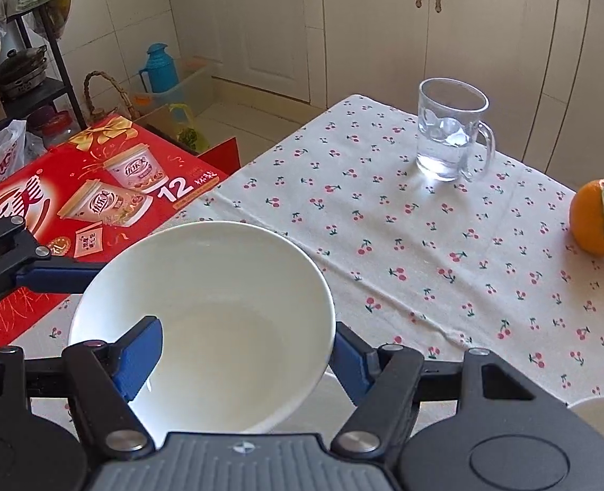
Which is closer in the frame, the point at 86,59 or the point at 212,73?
the point at 86,59

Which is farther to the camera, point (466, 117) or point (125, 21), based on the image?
point (125, 21)

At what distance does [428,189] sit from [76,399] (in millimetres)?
414

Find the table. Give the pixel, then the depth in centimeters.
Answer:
[416,243], 36.7 centimeters

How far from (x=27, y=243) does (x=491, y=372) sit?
0.645 feet

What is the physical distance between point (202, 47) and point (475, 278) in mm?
1695

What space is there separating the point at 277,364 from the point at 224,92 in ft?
5.798

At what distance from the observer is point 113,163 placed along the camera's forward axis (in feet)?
1.691

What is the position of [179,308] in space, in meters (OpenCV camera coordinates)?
(-0.053, 0.028, 0.167)

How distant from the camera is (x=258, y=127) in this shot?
1574 millimetres

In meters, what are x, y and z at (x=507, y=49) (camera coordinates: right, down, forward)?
(0.584, -0.520, 0.878)

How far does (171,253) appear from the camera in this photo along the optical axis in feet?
0.534

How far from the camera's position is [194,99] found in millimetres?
1578

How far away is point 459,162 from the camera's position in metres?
0.411

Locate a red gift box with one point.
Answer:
(88, 206)

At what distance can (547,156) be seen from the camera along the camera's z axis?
99.2cm

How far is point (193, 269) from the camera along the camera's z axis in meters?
0.168

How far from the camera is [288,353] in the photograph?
14.9 centimetres
